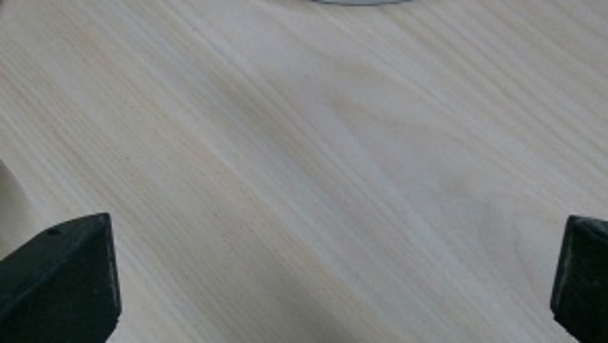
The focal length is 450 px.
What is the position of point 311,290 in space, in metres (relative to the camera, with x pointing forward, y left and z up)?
(0.166, -0.003, -0.045)

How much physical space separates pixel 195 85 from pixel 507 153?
134 millimetres

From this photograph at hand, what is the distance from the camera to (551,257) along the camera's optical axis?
17.6cm

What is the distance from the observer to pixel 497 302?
0.553 ft

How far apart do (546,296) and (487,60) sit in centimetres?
10.4

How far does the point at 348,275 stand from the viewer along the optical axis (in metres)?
0.169

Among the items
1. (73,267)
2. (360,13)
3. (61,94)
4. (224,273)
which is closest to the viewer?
(73,267)

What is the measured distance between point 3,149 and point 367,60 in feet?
0.511

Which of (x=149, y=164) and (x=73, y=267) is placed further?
(x=149, y=164)

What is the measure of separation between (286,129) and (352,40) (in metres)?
0.053

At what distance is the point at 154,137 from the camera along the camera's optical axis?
0.184 metres

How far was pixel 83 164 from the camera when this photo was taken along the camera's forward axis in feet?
0.584

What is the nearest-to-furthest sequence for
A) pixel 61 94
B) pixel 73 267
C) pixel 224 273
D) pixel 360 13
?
pixel 73 267, pixel 224 273, pixel 61 94, pixel 360 13

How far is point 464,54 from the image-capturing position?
20.6 cm

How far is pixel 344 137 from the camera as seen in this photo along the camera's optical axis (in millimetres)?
188

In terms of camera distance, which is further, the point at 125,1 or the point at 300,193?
the point at 125,1

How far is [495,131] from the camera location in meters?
0.193

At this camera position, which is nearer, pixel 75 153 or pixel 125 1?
pixel 75 153

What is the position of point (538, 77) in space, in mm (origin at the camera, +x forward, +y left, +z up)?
(204, -104, 42)

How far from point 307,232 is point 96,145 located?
9.2cm

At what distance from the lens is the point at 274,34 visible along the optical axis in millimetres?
204

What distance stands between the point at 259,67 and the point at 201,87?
0.026 meters

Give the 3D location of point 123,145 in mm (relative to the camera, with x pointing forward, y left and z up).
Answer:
(182, 73, 10)
